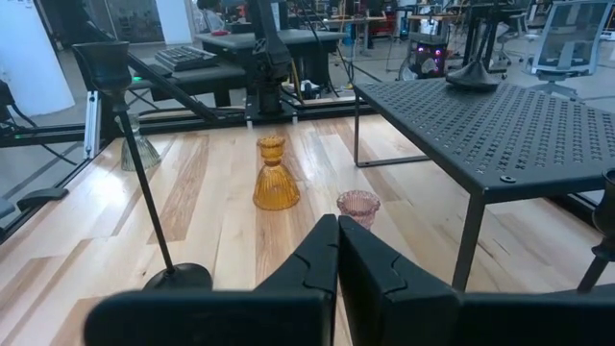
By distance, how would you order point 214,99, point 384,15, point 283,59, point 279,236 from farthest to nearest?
point 384,15 > point 214,99 > point 283,59 > point 279,236

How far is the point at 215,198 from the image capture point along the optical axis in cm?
46.5

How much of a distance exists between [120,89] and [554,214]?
1.611 ft

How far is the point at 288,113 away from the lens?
0.734 meters

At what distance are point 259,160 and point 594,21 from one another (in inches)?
155.08

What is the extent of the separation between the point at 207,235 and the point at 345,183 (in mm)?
218

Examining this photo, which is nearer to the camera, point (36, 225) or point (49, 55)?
point (36, 225)

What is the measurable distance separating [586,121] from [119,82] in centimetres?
40.9

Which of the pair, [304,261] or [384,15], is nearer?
[304,261]

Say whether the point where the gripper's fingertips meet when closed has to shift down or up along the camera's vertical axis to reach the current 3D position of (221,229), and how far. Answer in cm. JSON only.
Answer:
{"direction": "down", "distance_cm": 5.0}

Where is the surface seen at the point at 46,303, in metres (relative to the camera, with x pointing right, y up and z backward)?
(-0.254, -0.124, -0.302)

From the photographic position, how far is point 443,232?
0.375 meters

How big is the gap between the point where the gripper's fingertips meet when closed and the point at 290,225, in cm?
29.7

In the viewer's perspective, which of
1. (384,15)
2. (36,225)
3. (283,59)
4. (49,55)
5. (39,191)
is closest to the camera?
(36,225)

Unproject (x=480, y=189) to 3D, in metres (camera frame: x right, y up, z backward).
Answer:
(0.116, -0.010, -0.210)

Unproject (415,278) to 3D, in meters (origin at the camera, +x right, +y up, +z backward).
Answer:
(0.022, -0.021, -0.063)

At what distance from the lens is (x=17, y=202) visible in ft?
1.551

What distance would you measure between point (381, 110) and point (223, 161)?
31.2cm

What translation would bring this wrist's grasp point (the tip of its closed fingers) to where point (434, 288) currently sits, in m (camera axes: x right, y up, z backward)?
(0.013, -0.003, 0.051)

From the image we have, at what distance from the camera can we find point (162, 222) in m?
0.415

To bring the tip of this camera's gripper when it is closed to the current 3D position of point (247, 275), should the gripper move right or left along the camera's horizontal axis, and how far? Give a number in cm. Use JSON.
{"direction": "left", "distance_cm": 7.4}

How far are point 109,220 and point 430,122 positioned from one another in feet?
1.396

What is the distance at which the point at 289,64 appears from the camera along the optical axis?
0.693 metres

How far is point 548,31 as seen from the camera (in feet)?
10.216

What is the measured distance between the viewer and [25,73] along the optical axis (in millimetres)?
3007

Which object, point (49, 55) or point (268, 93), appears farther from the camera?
point (49, 55)

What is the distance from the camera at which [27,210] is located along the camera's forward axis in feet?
1.501
